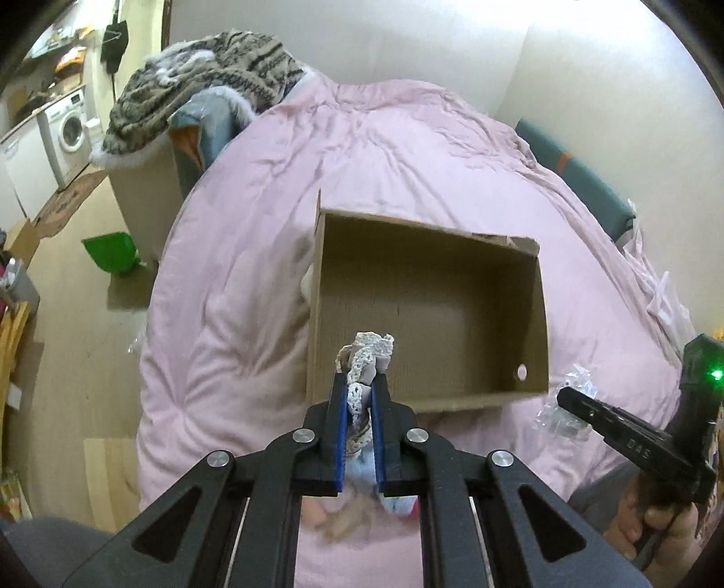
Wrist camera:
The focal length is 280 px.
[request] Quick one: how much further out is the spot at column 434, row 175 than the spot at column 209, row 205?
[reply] It's 0.340 metres farther away.
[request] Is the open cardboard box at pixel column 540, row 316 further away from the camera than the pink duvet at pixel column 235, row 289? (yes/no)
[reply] no
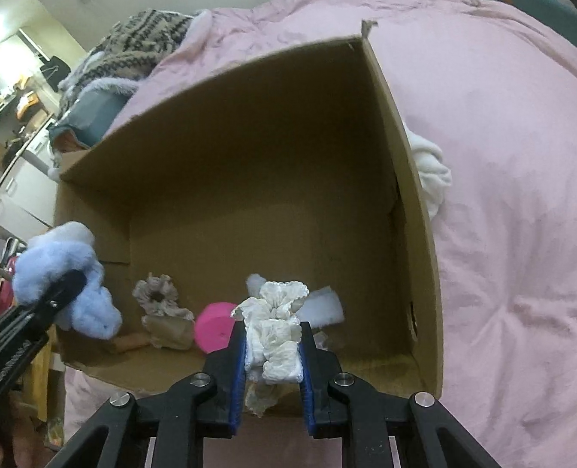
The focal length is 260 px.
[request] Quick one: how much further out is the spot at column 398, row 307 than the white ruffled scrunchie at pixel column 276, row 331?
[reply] It's 0.068 metres farther away.
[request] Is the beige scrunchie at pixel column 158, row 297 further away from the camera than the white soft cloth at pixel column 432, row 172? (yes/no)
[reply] yes
